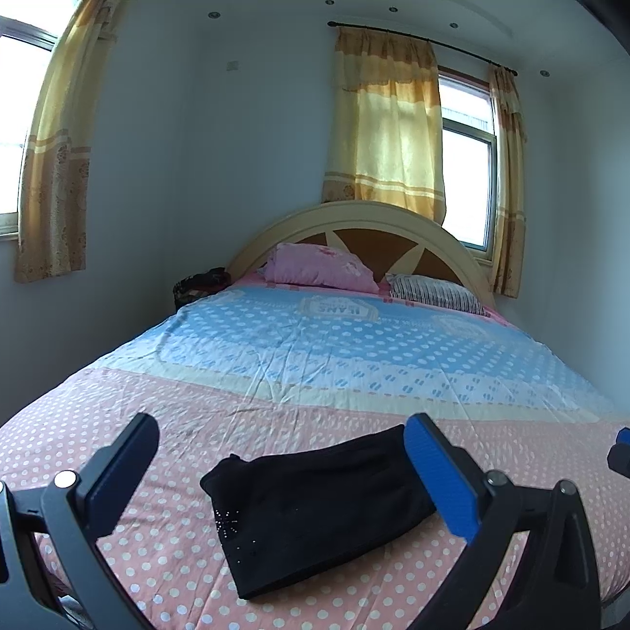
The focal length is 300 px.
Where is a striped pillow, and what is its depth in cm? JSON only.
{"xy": [421, 290], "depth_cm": 154.9}
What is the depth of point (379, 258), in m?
1.84
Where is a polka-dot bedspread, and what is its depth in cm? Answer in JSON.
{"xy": [241, 401], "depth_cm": 51.4}
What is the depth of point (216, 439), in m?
0.41
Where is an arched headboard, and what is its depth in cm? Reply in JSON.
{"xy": [391, 239], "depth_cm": 178.4}
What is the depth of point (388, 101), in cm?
150.8
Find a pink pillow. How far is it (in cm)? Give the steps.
Pixel: (294, 263)
Edges: (268, 261), (371, 271)
Apparent span = sqrt((371 - 268)^2 + (271 - 261)^2) = 103 px
Physical span ≈ 57.0 cm
Depth = focal length * physical span / apparent span = 300 * 57.0 / 103 = 166.0 cm
